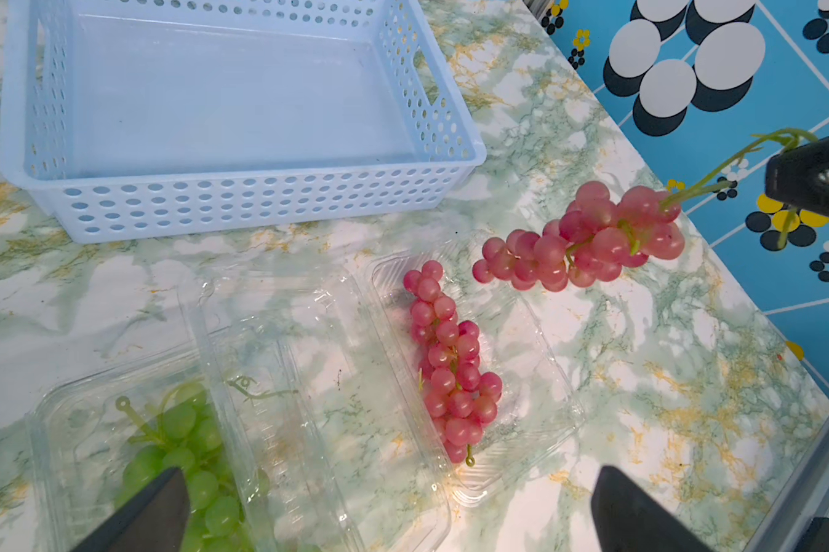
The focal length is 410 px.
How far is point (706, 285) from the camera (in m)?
0.53
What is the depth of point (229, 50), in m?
0.44
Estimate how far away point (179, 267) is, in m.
0.32
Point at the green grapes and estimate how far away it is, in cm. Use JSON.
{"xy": [212, 501], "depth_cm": 23.7}
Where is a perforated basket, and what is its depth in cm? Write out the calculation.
Location: (220, 203)
Opposite edges: (3, 69), (471, 115)
Apparent span = √((471 - 3)² + (115 - 69)²) = 470 px
Physical span ≈ 35.0 cm
Depth = focal length × physical span / apparent span = 410 × 35.0 / 470 = 30.5 cm
